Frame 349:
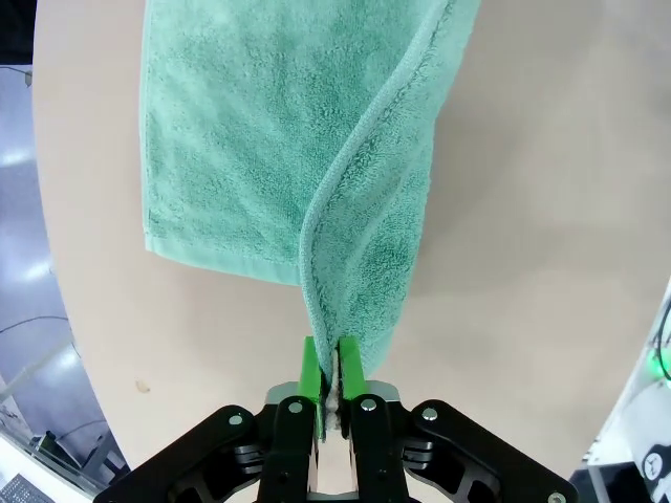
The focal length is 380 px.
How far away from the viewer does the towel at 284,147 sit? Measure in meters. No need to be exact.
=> 0.25 m
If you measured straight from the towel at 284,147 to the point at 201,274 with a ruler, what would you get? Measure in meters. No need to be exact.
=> 0.13 m
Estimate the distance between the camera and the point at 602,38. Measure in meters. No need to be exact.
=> 0.17 m
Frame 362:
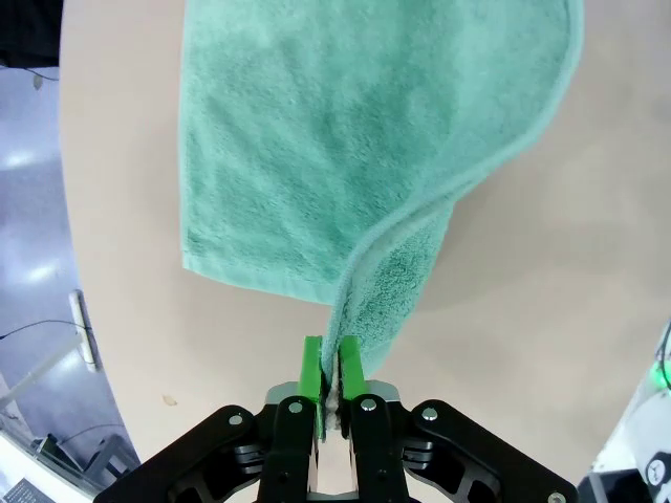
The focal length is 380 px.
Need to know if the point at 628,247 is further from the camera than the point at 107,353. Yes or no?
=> no
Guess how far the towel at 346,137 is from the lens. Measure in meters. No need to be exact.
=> 0.25 m
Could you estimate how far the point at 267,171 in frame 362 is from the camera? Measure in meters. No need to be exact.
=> 0.27 m
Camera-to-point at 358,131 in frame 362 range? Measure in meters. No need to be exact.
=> 0.24 m
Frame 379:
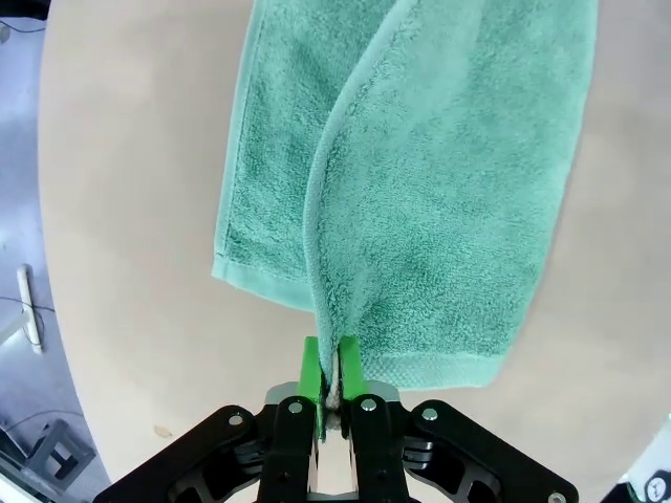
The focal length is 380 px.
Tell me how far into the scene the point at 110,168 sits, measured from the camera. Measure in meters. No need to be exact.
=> 0.21 m
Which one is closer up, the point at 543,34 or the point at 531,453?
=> the point at 543,34
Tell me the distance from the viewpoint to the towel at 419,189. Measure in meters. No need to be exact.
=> 0.19 m
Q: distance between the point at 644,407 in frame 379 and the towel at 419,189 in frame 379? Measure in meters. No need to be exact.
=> 0.30 m
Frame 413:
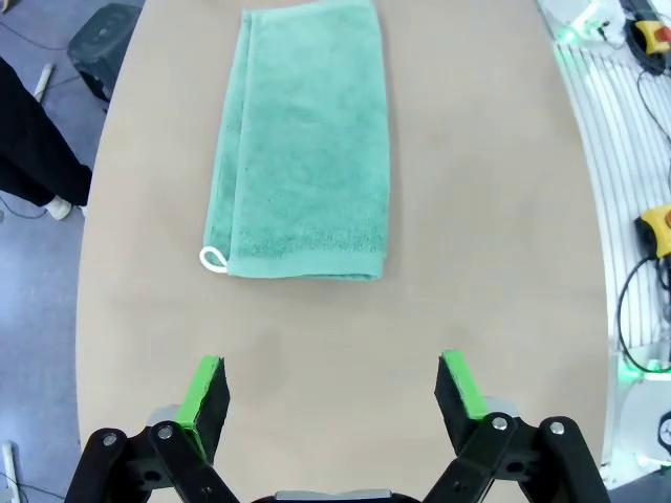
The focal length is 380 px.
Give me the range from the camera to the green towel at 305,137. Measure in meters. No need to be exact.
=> 0.38 m
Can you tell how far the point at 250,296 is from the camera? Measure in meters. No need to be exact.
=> 0.35 m
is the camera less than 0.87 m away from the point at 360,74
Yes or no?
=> yes
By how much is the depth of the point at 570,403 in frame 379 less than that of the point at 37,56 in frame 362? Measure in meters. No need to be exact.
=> 0.50 m
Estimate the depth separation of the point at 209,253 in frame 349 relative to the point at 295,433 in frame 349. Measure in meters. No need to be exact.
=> 0.20 m
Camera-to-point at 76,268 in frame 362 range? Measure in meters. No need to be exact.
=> 1.51 m
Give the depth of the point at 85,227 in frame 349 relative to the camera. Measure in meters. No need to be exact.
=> 0.31 m
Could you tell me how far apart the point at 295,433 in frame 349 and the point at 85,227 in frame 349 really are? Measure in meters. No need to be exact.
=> 0.33 m
